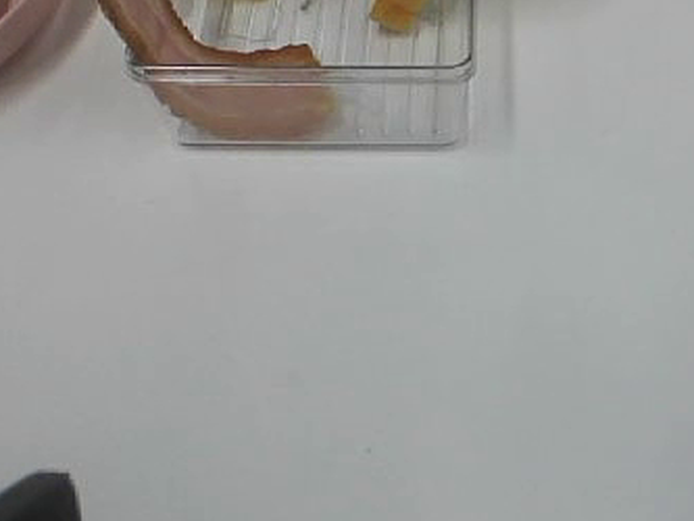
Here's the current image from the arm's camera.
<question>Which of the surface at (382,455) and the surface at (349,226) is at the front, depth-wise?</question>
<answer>The surface at (382,455) is closest.</answer>
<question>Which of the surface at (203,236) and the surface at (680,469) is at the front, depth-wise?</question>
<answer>The surface at (680,469) is closest.</answer>
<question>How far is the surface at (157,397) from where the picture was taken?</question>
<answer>It's about 376 mm away.</answer>
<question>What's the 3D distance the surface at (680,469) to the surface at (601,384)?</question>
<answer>About 40 mm apart.</answer>
